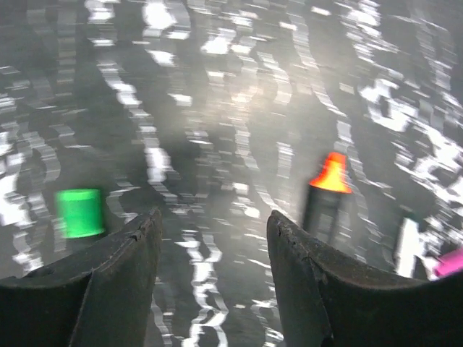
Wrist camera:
How far should I advance the hand so its fingertips are level with the orange-tipped marker at (328,188), in cm? Digits only.
6.3
Tell me the along-axis distance from the gripper's tips to the green cap at (79,205). [cm] Digits only.
5.0
Sideways distance, fingertips to the orange-tipped marker at (328,188), in cm? Digits only. Use signs: + is right.
8.7
